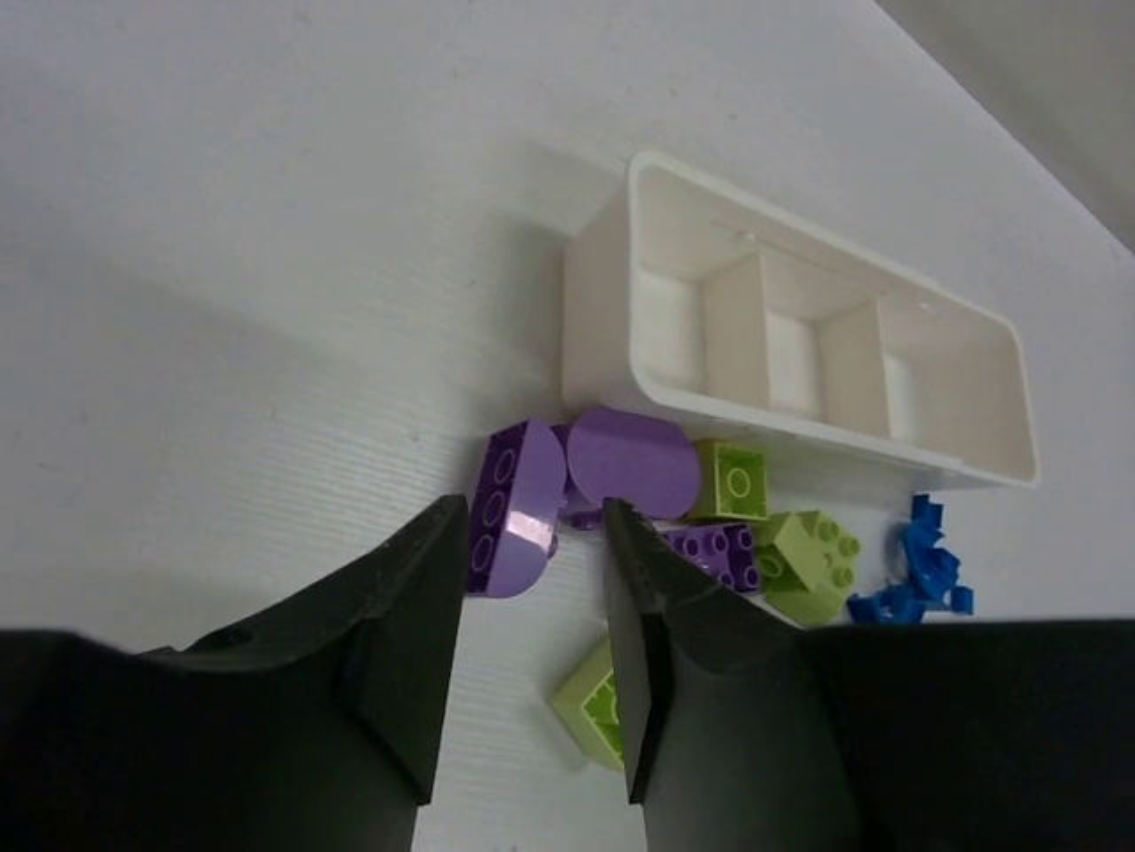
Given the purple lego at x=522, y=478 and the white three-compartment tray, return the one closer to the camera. The purple lego.
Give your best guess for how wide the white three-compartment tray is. About 0.107m.
